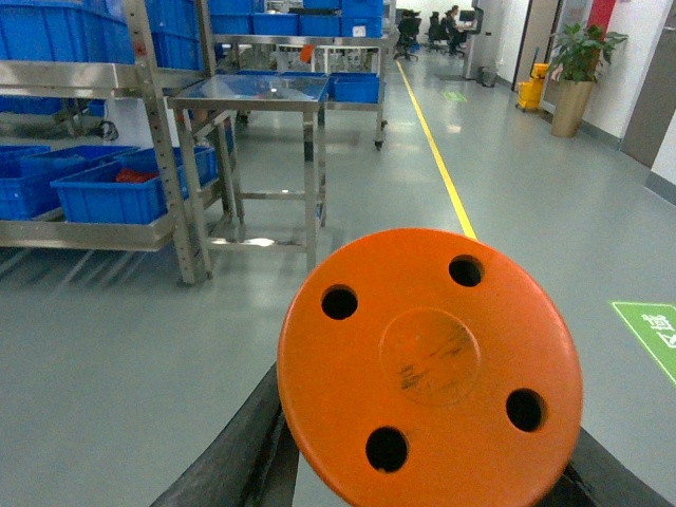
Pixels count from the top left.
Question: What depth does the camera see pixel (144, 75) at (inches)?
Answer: 55.7 in

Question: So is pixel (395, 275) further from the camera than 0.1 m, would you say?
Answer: no

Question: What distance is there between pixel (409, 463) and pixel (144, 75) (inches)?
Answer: 65.0 in

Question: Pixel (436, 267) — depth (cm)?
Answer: 6.8 cm

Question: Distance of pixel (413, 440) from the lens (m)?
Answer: 0.065 m

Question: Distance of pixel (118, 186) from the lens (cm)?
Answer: 154.2 cm

